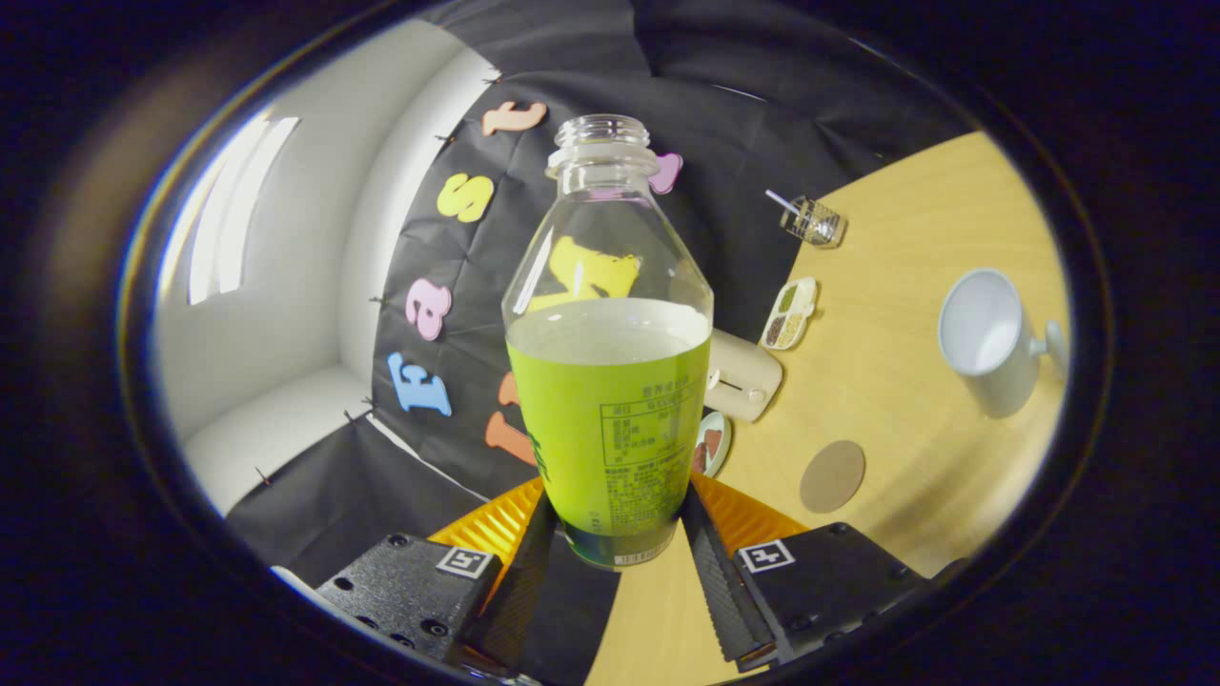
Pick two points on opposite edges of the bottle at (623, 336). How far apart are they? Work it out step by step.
Actual size ≈ 5.9 cm
Opposite edges: (511, 361), (711, 318)
Size in the image = √((711 - 511)² + (361 - 318)²) = 205 px
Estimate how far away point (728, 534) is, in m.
0.082
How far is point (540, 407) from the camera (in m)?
0.086
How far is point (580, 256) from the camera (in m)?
0.078
